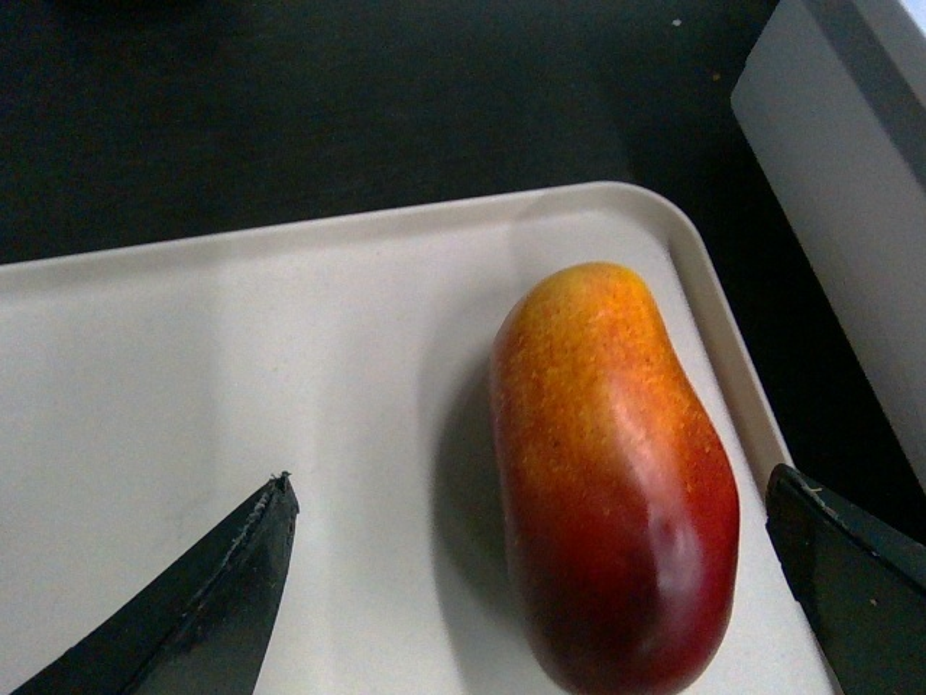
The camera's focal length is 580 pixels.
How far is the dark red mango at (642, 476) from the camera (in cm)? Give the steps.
Physical size ≈ 5.5 cm
Opposite edges: (502, 494), (729, 466)
Size in the image = √((729 − 502)² + (494 − 466)²) = 229 px
Distance from the camera = focal length × physical size / size in the image = 580 × 5.5 / 229 = 13.9 cm
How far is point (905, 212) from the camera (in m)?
0.147
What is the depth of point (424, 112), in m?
0.259
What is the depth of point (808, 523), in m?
0.089
